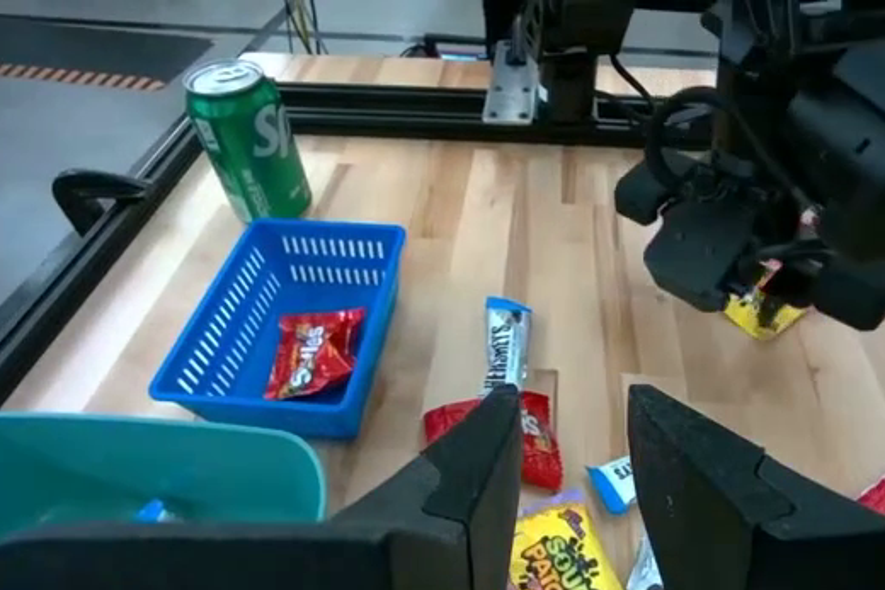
Query: If the hand keeps moving straight where it points, how far until the fingertips are level with the teal bin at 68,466?
Result: around 143 mm
Query: how far should the hand go to the side and up or down to be in front of the red candy at 542,468
Result: 1 mm left; 138 mm down
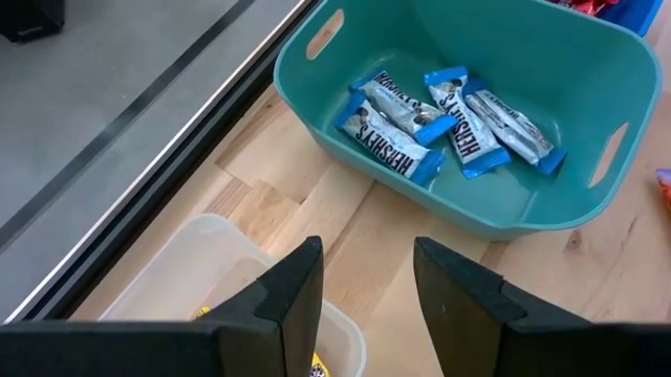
Query: If the hand keeps moving straight where it points, how far until the fingertips are level with the teal bin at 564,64?
Result: around 150 mm
Query: how far should the hand go to the side and up or down to be in front of the teal bin
Result: 144 mm right; 59 mm up
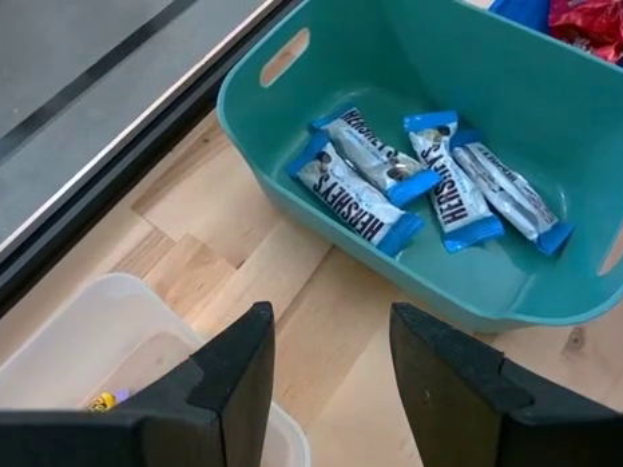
Query: If the hand keeps moving straight where it points, how far until the fingertips are level with the teal bin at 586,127?
Result: around 148 mm
Query: how far should the hand go to the side and up or down to be in front of the teal bin
Result: 150 mm right; 35 mm up
